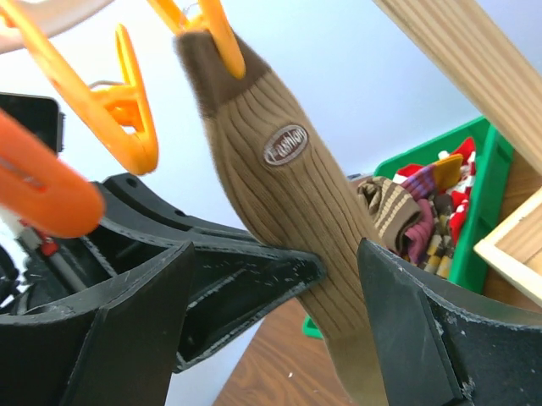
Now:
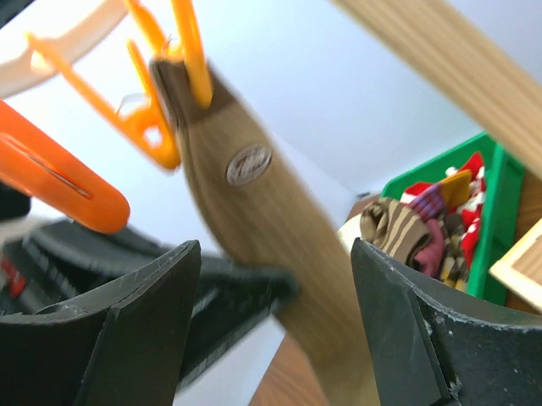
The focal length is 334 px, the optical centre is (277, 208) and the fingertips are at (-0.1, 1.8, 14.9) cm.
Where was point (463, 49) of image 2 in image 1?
[469, 31]
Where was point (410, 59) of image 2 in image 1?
[418, 38]
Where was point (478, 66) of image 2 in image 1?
[481, 49]
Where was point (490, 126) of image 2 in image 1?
[488, 110]
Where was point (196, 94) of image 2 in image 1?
[229, 68]
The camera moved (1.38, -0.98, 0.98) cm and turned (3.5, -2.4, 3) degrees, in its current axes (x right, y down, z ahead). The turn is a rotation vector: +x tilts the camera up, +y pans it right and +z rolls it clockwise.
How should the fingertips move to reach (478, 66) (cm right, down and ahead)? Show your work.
In image 1: (481, 49)
Lens distortion: small
With the camera's turn undone = (481, 49) rotated by (-3.5, 2.4, -3) degrees = (486, 59)
Disparity in x = 486 - 478 = 8 px, too small to triangulate
Depth: about 25.4 cm
Right of the camera: about 15.5 cm
Down from the camera: about -11.0 cm
Offset = (right, down, depth) - fingertips = (15.5, -11.0, 25.4) - (-0.1, 1.8, 14.9) = (15.6, -12.8, 10.5) cm
Between the fingers? no
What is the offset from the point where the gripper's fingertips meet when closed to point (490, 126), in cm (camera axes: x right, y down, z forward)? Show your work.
In image 1: (488, 110)
Lens distortion: small
With the camera's turn undone = (488, 110) rotated by (-3.5, 2.4, -3) degrees = (499, 118)
Disparity in x = 499 - 490 = 9 px, too small to triangulate
Depth: about 27.0 cm
Right of the camera: about 17.5 cm
Down from the camera: about -6.7 cm
Offset = (right, down, depth) - fingertips = (17.5, -6.7, 27.0) - (-0.1, 1.8, 14.9) = (17.6, -8.5, 12.1) cm
Between the fingers? no
